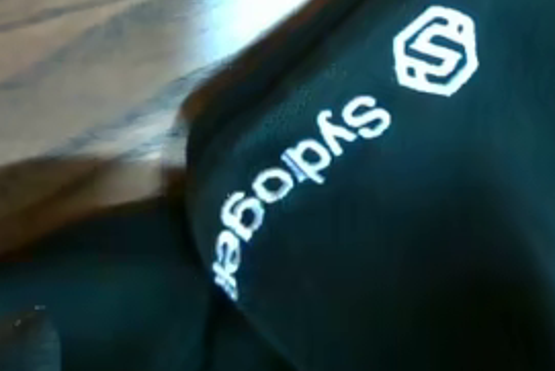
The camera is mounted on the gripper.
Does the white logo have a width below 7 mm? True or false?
False
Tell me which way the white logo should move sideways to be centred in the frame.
left
